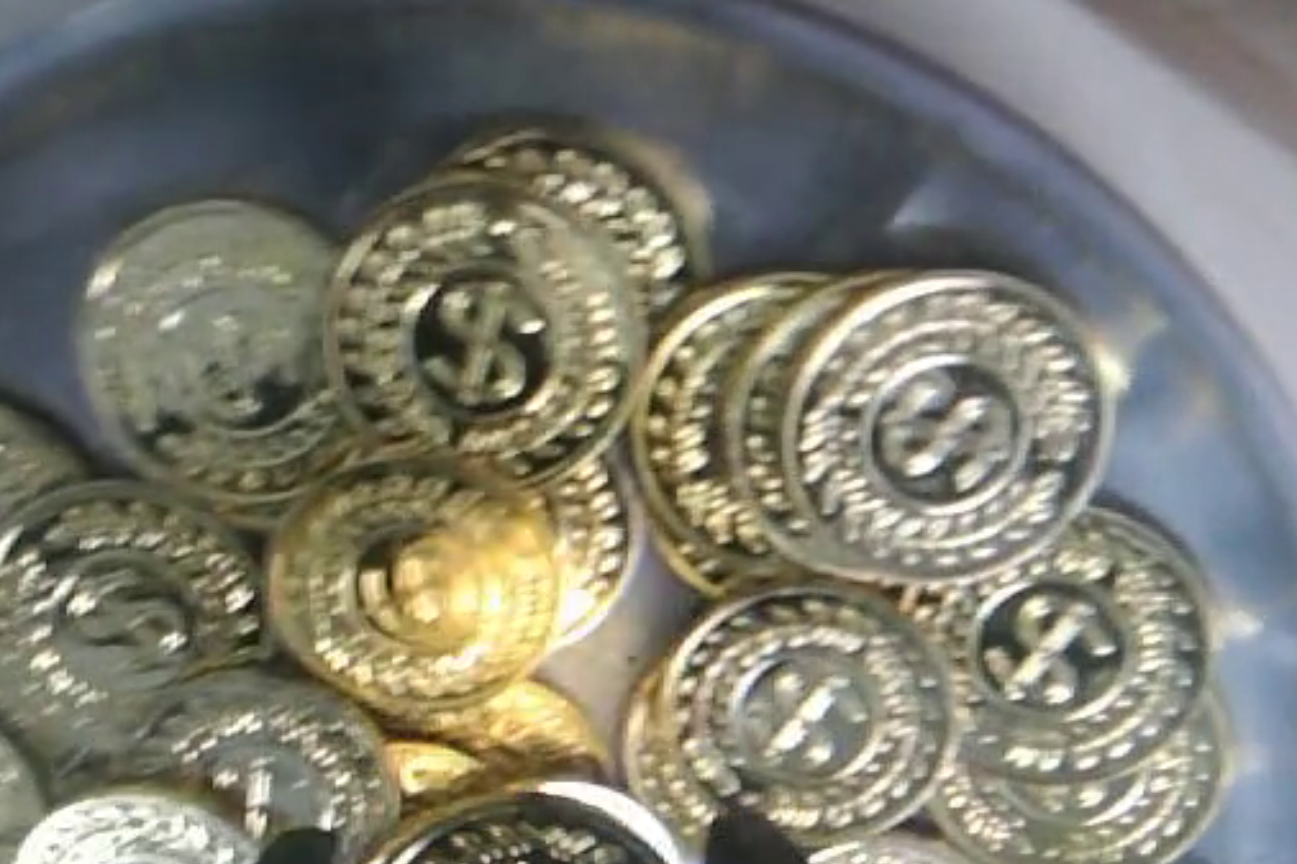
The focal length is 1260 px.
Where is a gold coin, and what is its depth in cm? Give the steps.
Position in the image: (416, 578)
Edge pixels: (270, 601), (558, 569)
Span in the image = √((558 − 270)² + (601 − 569)²) = 290 px
Physical span ≈ 3.4 cm
Distance = focal length × physical span ÷ span in the image = 1260 × 3.4 ÷ 290 = 14.8 cm
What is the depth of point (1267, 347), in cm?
14.1
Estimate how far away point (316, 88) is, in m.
0.127
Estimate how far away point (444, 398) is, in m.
0.139
